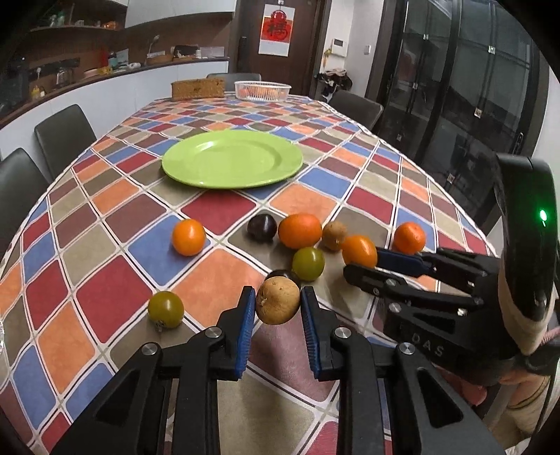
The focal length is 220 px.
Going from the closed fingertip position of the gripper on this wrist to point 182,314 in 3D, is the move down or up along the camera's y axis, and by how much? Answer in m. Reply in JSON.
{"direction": "down", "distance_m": 0.018}

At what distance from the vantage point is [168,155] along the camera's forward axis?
28.5 cm

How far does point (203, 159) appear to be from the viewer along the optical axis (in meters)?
0.307

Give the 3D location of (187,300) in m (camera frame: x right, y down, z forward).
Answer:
(-0.070, 0.048, 0.153)

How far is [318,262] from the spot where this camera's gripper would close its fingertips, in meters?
0.056

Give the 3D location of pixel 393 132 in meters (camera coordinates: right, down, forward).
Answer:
(1.010, -0.917, 1.508)

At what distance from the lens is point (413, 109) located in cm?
120.8

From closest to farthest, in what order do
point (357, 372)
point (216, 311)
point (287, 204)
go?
point (357, 372), point (216, 311), point (287, 204)

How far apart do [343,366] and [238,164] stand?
11.80 inches

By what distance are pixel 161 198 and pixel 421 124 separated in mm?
1719

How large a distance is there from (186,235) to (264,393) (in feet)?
0.448

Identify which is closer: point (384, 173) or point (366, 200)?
point (366, 200)

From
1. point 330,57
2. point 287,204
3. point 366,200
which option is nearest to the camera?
point 287,204

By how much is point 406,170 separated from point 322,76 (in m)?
1.998

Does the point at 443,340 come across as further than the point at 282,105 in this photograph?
No

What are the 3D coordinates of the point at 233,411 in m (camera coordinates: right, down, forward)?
(-0.028, 0.109, 0.101)

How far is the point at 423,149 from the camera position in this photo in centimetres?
116.4

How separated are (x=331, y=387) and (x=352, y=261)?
99mm

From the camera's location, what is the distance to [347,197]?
28.5cm

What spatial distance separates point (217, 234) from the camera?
207 mm

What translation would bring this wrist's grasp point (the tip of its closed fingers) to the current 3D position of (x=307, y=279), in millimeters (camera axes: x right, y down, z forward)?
(25, -1, 43)

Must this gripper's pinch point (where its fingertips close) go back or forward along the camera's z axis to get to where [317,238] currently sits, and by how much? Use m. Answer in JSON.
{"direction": "forward", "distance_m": 0.058}

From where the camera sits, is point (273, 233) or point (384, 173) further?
point (384, 173)

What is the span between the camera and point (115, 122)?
1074mm

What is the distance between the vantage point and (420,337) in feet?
0.251

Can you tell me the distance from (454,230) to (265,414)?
38.2 cm

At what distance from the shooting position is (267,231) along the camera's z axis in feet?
0.646
